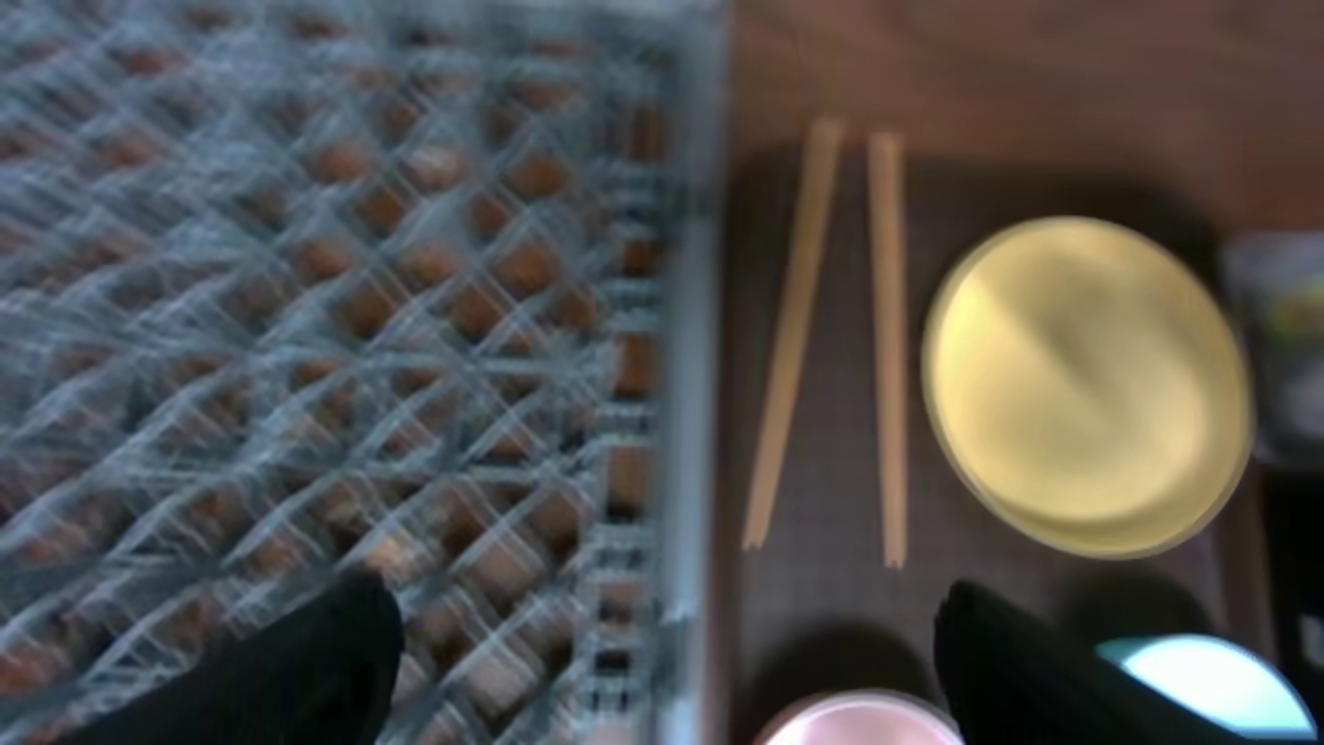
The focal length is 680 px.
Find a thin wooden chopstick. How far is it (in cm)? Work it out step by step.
Position in the image: (824, 131)
Edges: (751, 548), (829, 118)
Span in the image = √((829 - 751)² + (548 - 118)²) = 437 px
Actual span ≈ 25.5 cm
Distance from the camera = focal length · actual span / span in the image = 680 · 25.5 / 437 = 39.7 cm
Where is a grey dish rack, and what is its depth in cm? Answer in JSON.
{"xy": [360, 205], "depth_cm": 35.7}
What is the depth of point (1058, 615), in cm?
36.0
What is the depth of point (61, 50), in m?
0.35
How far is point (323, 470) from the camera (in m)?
0.33
